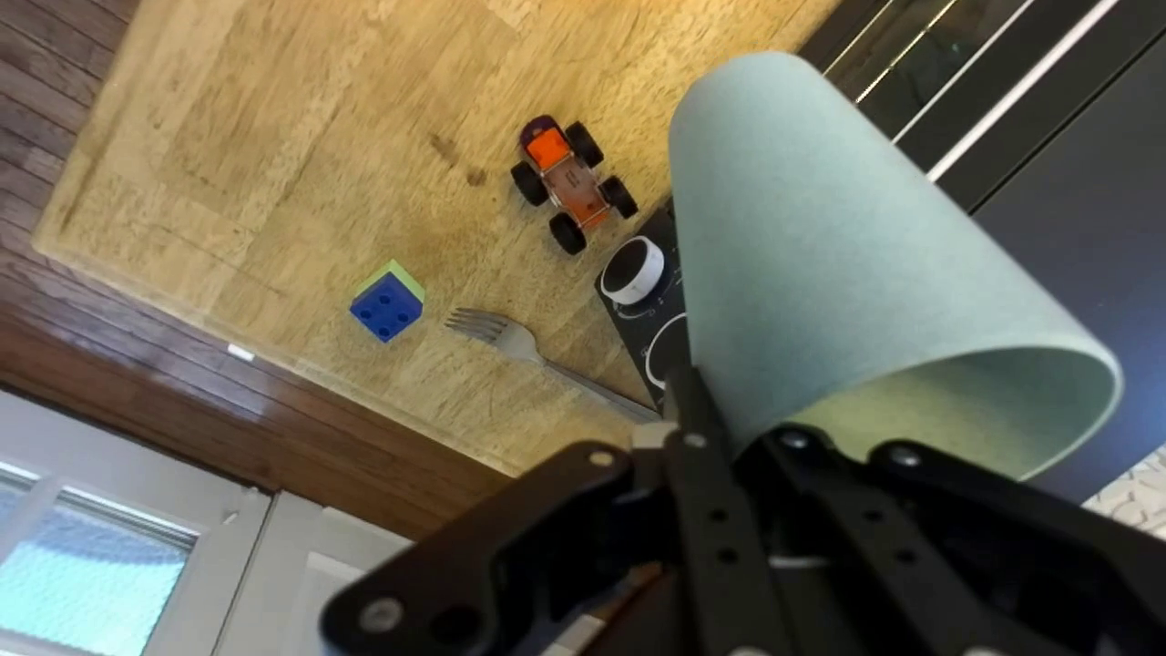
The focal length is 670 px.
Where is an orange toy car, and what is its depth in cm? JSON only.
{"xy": [552, 176], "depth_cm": 41.0}
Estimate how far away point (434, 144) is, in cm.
42.0
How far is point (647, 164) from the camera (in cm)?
44.5
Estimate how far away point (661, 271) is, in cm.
40.2
